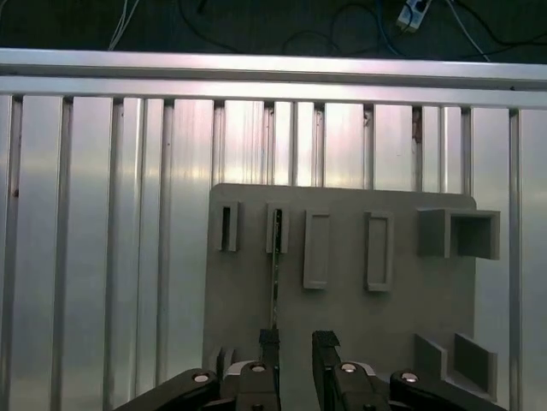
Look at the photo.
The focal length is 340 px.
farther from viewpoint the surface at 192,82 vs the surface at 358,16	surface at 358,16
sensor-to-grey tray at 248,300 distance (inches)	10.0
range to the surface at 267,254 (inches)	10.1
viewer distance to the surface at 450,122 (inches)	10.6
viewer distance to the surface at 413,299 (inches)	10.1
